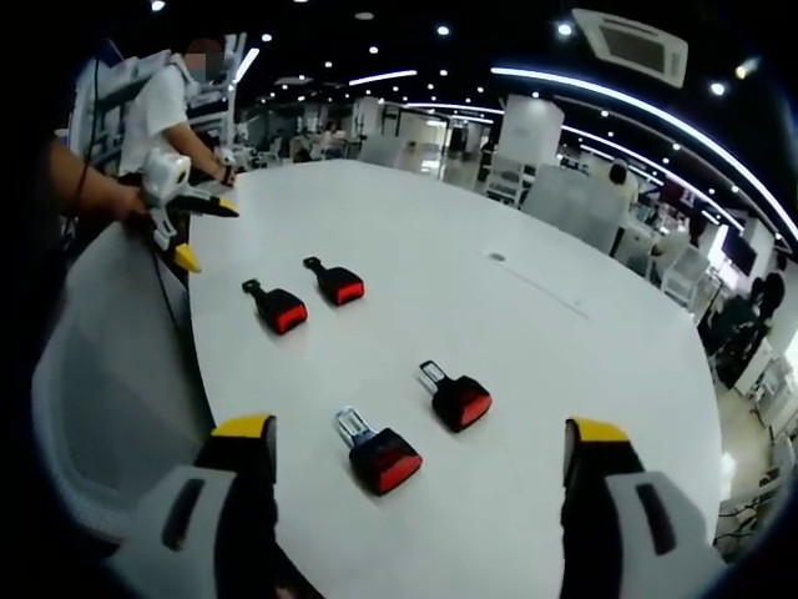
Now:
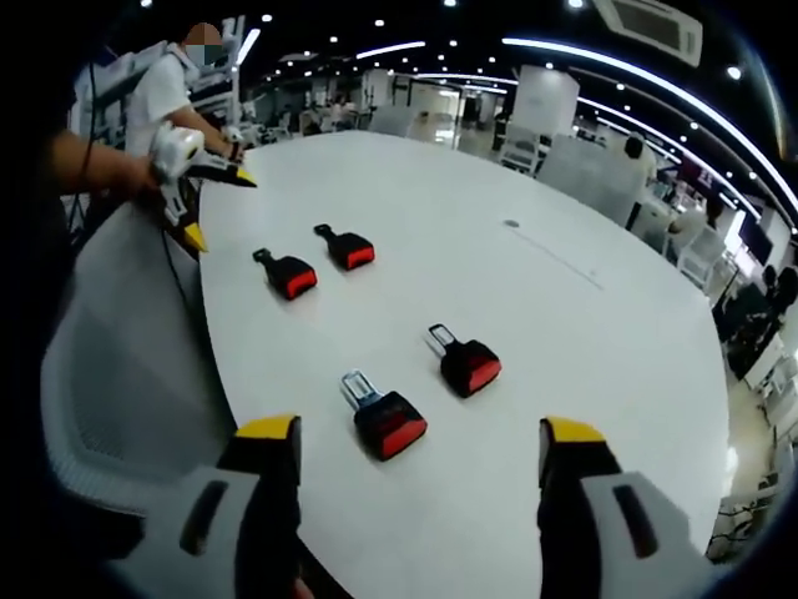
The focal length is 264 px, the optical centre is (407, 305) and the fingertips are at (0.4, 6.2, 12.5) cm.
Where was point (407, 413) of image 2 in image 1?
[401, 449]
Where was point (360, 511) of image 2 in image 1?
[358, 543]
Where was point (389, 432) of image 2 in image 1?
[385, 468]
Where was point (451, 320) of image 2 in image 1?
[442, 355]
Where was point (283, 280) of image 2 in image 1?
[274, 313]
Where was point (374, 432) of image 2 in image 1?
[370, 468]
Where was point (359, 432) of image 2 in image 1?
[355, 468]
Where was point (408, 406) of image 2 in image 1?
[402, 442]
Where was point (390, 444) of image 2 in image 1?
[387, 480]
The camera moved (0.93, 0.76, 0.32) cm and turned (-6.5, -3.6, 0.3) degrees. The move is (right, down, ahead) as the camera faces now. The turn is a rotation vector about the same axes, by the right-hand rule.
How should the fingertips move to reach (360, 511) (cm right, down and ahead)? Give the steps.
Match in image 1: (358, 543)
Lens distortion: too large to triangulate
Estimated depth ≈ 16.2 cm
Right of the camera ≈ -3.8 cm
Down from the camera ≈ 16.5 cm
From the fingertips = (right, down, depth) − fingertips = (-3.8, 16.5, 16.2) − (0.4, 6.2, 12.5) = (-4.2, 10.3, 3.7) cm
Is that point where the fingertips would close? no
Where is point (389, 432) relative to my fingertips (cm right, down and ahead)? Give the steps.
Match in image 1: (385, 468)
Lens distortion: too large to triangulate
Estimated depth ≈ 19.3 cm
Right of the camera ≈ -1.4 cm
Down from the camera ≈ 10.1 cm
From the fingertips = (right, down, depth) − fingertips = (-1.4, 10.1, 19.3) − (0.4, 6.2, 12.5) = (-1.8, 3.9, 6.8) cm
Is that point where the fingertips would close? no
